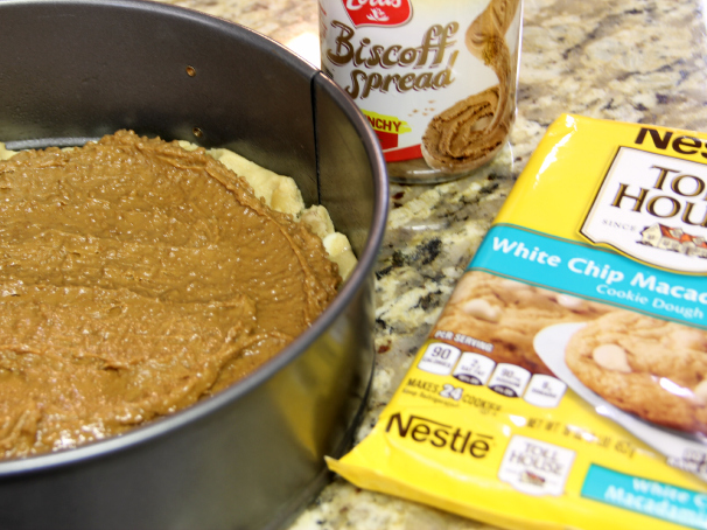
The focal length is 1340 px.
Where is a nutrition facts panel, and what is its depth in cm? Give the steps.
Position in the image: (492, 375)
Endpoints: (422, 354), (564, 396)
Apparent size = sqrt((564 - 422)**2 + (396 - 354)**2) = 148 px
Actual size ~ 4.8 cm
Depth = focal length * actual size / apparent size = 1340 * 4.8 / 148 = 43.5 cm
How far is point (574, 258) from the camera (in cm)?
46.8
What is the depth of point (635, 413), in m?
0.420
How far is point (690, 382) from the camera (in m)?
0.428
